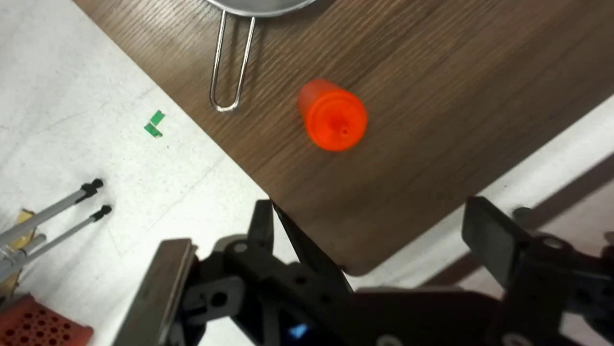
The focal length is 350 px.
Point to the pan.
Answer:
(268, 7)

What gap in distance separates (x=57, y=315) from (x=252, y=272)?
140.5 centimetres

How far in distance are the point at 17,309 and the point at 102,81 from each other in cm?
78.4

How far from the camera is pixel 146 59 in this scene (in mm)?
274

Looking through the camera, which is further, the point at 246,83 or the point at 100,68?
the point at 100,68

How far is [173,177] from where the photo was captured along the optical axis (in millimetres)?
1029

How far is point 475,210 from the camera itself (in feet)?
0.500

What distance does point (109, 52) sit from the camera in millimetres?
918

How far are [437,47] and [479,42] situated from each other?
0.033 metres

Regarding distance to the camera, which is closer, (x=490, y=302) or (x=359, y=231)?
(x=490, y=302)

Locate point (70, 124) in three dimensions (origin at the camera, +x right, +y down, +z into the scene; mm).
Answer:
(-653, -137, 970)

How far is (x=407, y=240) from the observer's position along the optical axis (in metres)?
0.334

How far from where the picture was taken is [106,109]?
3.158ft

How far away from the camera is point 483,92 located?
0.947 ft

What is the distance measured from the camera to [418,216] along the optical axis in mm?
326

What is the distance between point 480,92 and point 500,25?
5.1cm

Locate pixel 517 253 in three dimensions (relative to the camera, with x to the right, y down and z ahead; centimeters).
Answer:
(7.4, 2.8, 12.4)

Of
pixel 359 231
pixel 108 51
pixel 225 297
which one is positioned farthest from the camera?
pixel 108 51
